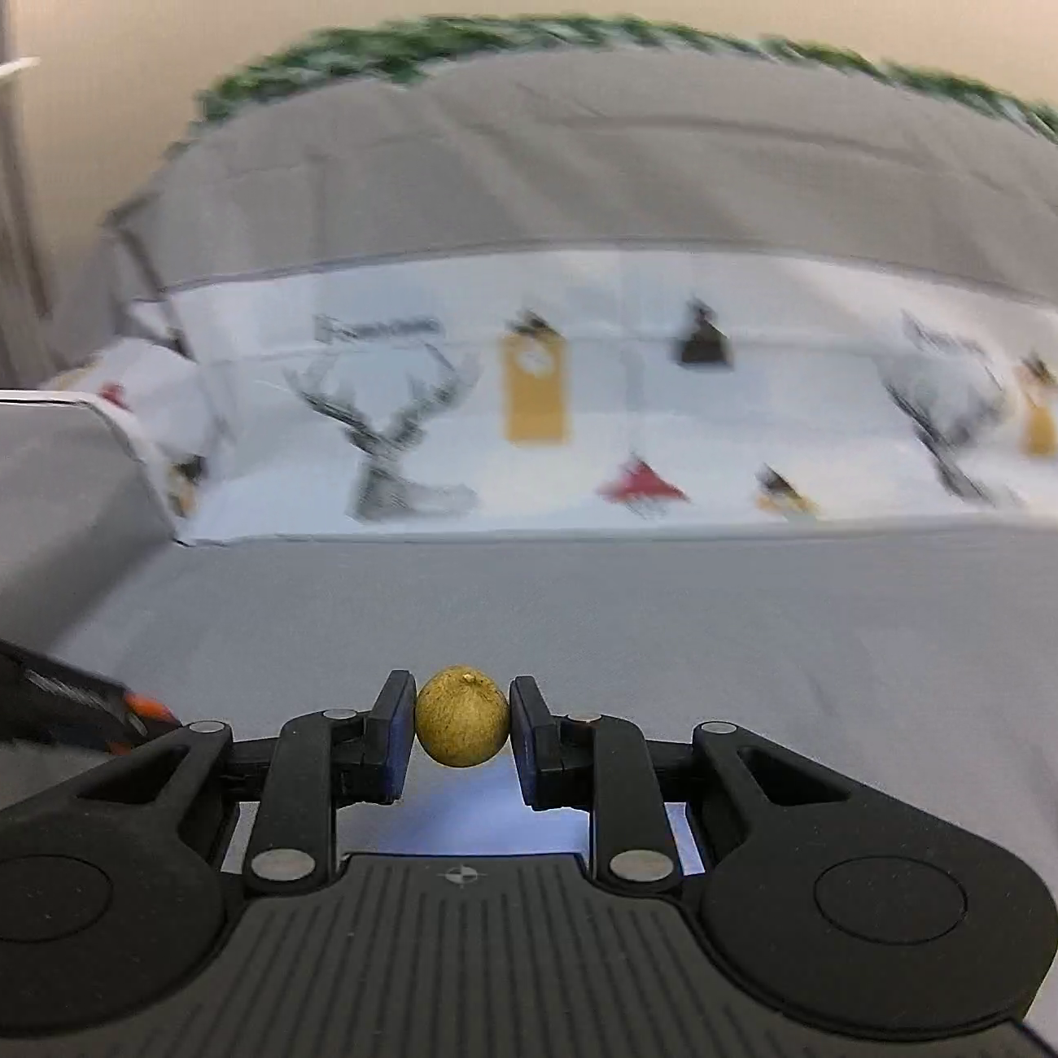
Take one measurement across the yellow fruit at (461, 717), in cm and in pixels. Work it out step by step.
Physical span ≈ 2.3 cm
Endpoints: (461, 665), (461, 768)
Span in the image = 768 − 665 = 103 px
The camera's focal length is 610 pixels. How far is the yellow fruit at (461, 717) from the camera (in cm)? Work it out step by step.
Distance from the camera = focal length × physical span ÷ span in the image = 610 × 2.3 ÷ 103 = 13.6 cm
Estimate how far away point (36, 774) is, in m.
0.347
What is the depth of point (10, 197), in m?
0.685
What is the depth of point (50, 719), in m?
0.183
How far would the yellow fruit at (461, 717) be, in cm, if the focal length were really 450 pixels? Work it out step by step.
Distance from the camera = focal length × physical span ÷ span in the image = 450 × 2.3 ÷ 103 = 10.0 cm
